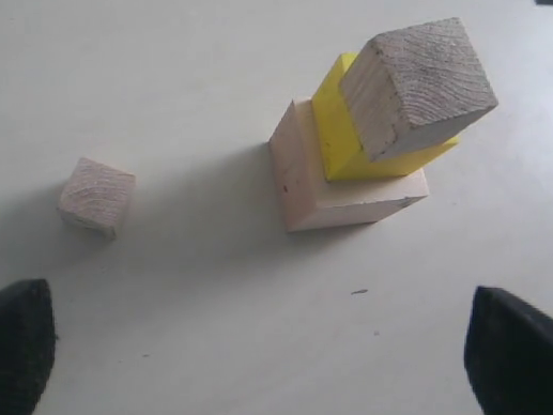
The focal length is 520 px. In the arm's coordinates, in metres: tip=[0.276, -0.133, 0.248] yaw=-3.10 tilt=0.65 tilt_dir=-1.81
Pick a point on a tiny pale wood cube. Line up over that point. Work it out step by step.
Tiny pale wood cube: at (96, 194)
Where the gripper would land: (185, 324)
Gap right in the image ≈ -0.064 m
Gap up in the image ≈ 0.082 m
Image right, in the arm's axes = (cos(yaw), sin(yaw)) = (cos(-3.10), sin(-3.10)) = (-0.999, -0.042)
Image up, in the arm's axes = (-sin(yaw), cos(yaw)) = (0.042, -0.999)
Move = gap right × image right + gap up × image up = -0.064 × (-0.999, -0.042) + 0.082 × (0.042, -0.999) = (0.067, -0.079) m
Goal = tip + move = (0.276, -0.133) + (0.067, -0.079) = (0.343, -0.212) m
Distance to move = √(0.067² + (-0.079)²) = 0.104 m
Already lined up (within 0.02 m)? 0.104 ≥ 0.02, so no
